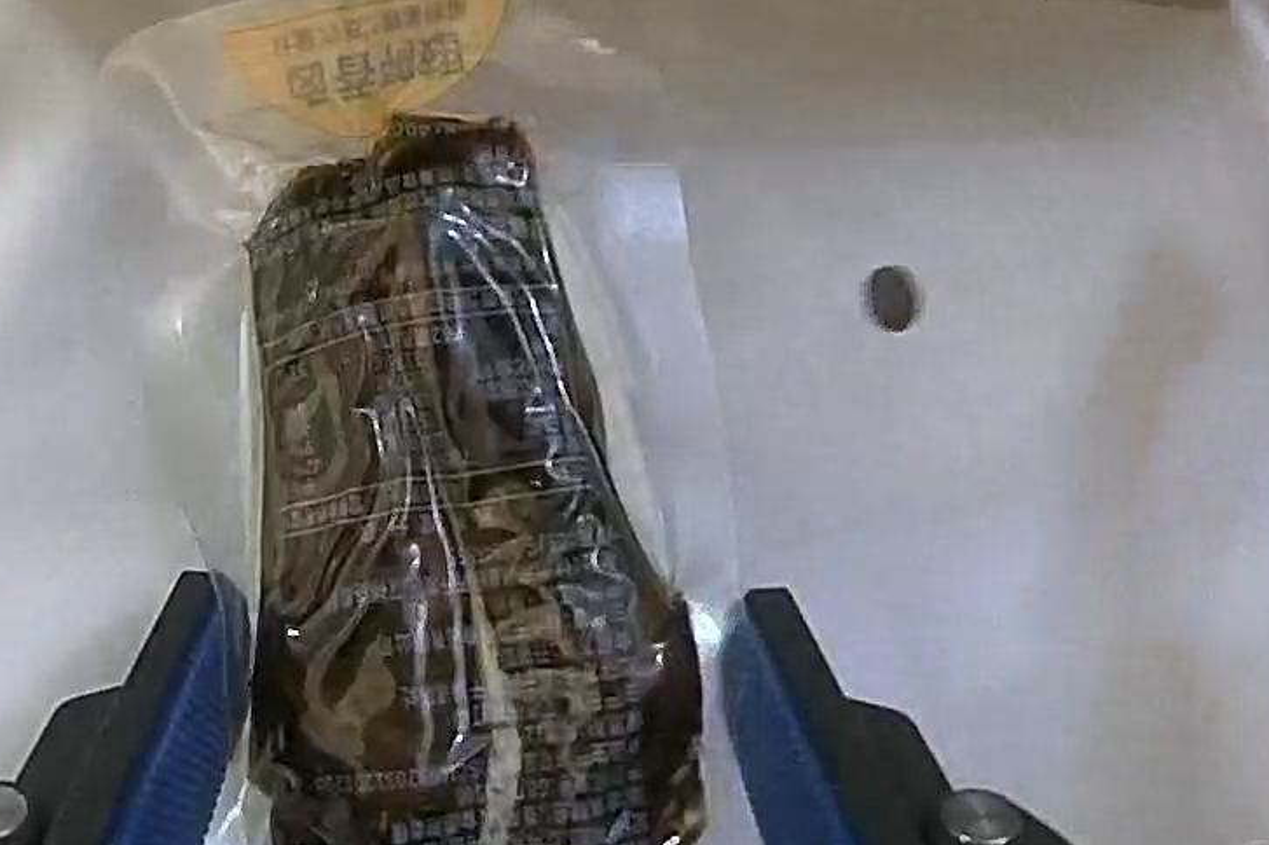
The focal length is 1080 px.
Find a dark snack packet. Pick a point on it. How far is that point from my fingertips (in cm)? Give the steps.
Where the fingertips would meet: at (479, 615), depth ≈ 13.1 cm
Dark snack packet: at (470, 653), depth ≈ 10.7 cm
Ahead = object depth - fingertip depth = 10.7 - 13.1 = -2.4 cm
Right of the fingertips ≈ -0.1 cm
Down from the fingertips ≈ -0.2 cm
Distance = √(ahead² + right² + down²) = √((-2.4)² + (-0.1)² + (-0.2)²) = 2.4 cm
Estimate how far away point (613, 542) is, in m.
0.111
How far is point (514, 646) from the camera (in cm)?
10.7
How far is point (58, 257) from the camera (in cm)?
14.8
